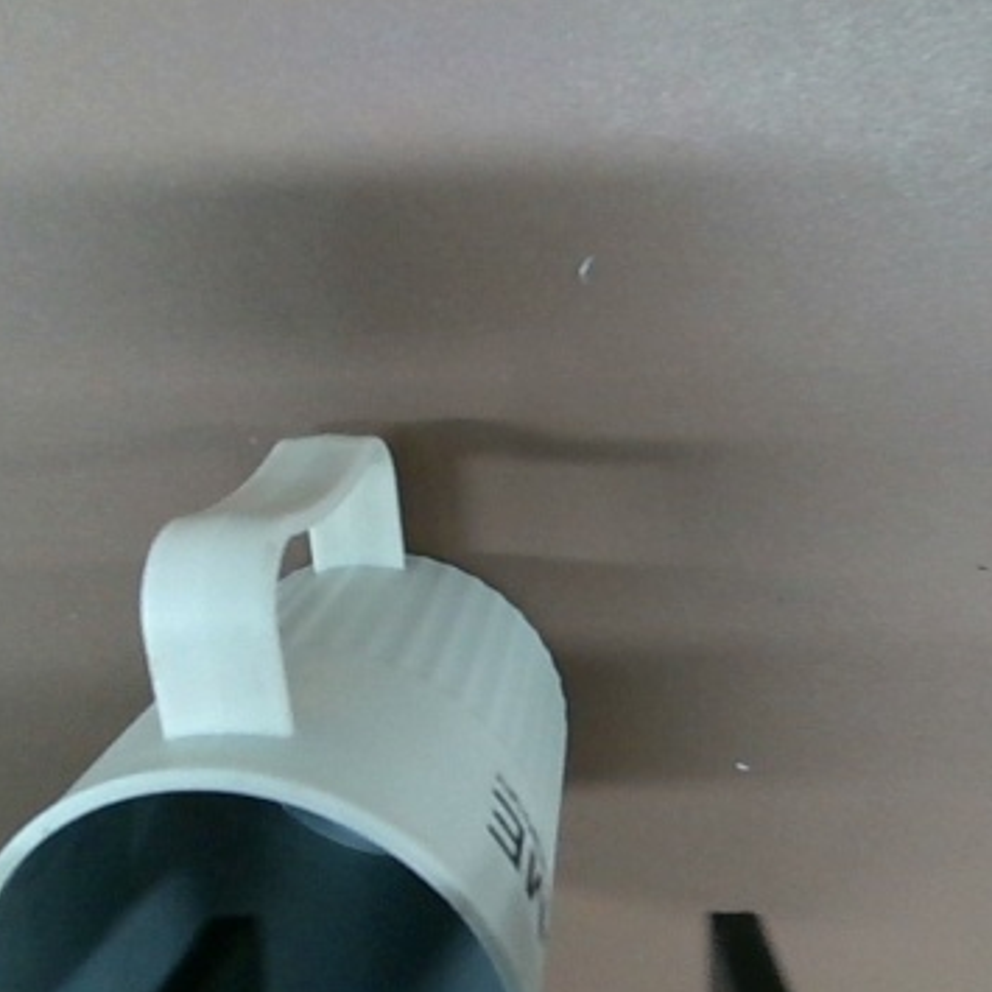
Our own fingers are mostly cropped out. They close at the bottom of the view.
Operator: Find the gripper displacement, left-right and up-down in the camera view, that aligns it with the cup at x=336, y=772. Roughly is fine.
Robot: Left by 2 centimeters, up by 3 centimeters
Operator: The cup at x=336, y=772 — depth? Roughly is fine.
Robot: Roughly 15 centimeters
